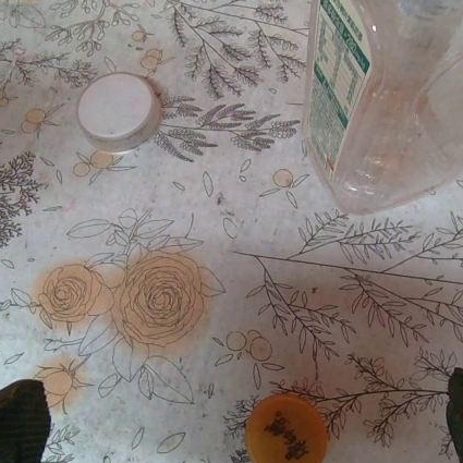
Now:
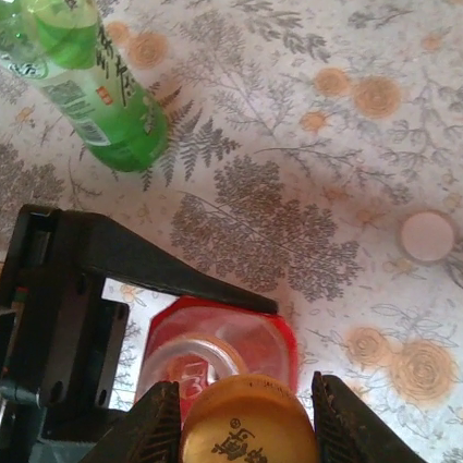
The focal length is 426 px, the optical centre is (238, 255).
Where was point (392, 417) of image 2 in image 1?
[131, 390]
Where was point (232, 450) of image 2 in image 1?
moved
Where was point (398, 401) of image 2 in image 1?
[134, 360]
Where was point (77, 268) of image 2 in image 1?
moved
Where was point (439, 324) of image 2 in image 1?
[169, 221]
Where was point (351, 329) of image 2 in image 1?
[41, 276]
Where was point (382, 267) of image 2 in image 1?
[73, 172]
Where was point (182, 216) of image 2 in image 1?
out of view
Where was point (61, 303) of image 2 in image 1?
moved
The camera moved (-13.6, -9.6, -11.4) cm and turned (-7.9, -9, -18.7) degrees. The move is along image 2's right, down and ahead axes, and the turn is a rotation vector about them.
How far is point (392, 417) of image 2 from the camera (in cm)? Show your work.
Match in image 1: (131, 390)
Lens distortion: small
Corrected for the turn = (131, 390) rotated by (7.9, 9, 18.7) degrees = (175, 297)
Parallax in x = 175 - 392 = -217 px
Pixels from centre = 175 - 238 = -63 px
Depth = (focal length · move right - pixels from centre · move ahead) / parallax = (426 · (-13.6) - (-63) · (-11.4)) / (-217) = (-5793.6 - 718.2) / (-217) = -6511.8 / (-217) = 30.0 cm
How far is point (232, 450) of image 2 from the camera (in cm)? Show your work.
Match in image 1: it moved, so can't triangulate
Depth ≈ 8.6 cm
